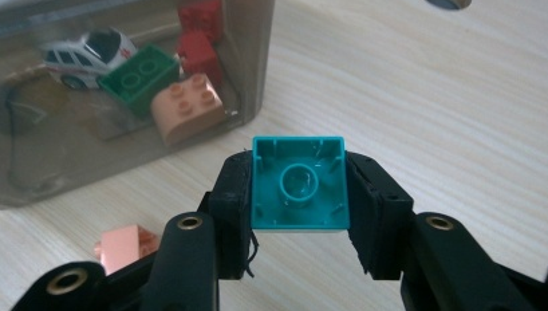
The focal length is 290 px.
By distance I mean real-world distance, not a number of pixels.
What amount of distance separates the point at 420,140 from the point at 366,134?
0.040 meters

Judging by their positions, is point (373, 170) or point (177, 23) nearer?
point (373, 170)

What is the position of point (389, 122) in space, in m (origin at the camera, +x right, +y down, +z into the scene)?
(0.089, -0.025, 0.224)

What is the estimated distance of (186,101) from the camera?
0.195 m

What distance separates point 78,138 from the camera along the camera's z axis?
0.694 feet

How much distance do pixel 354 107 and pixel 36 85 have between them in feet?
0.841

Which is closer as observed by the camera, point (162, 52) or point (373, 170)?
point (373, 170)

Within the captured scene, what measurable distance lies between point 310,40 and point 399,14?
9.7 centimetres

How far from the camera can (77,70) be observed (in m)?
0.212

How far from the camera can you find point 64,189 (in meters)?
0.195

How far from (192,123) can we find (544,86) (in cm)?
28.6

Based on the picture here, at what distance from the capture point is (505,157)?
0.211m

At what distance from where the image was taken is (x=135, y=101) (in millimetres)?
207

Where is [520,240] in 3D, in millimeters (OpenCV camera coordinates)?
(157, 54, 185)

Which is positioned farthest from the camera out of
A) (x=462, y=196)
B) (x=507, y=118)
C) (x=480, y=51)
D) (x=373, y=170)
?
(x=480, y=51)

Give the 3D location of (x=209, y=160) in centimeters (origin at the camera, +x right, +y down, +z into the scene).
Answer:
(-4.6, 0.3, 20.8)

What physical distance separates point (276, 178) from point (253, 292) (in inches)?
4.06

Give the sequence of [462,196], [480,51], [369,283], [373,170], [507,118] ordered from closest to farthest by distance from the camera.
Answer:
1. [373,170]
2. [369,283]
3. [462,196]
4. [507,118]
5. [480,51]

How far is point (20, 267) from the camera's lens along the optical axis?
17.5 cm

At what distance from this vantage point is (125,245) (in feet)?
0.495

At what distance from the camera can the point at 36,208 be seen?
19.1 cm

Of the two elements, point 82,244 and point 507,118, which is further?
point 507,118

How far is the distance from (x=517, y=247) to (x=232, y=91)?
0.221m
